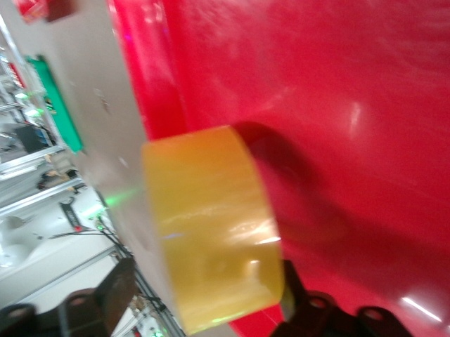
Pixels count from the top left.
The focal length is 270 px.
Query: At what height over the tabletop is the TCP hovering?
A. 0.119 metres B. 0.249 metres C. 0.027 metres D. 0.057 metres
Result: D. 0.057 metres
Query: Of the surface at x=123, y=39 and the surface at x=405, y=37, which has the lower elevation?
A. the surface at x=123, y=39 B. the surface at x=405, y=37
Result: B. the surface at x=405, y=37
